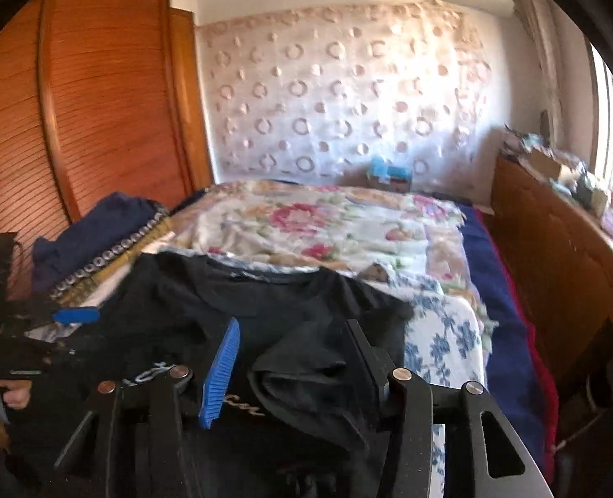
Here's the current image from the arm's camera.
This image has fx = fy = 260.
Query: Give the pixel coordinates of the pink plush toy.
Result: I can't find the pink plush toy in this picture.
Query: Let me check the distance from point x=109, y=361 to the blue-flowered sheet near x=442, y=340. Reply in plain English.
Result: Around 39 centimeters.
Query: Point to the wooden wardrobe.
Result: x=101, y=120
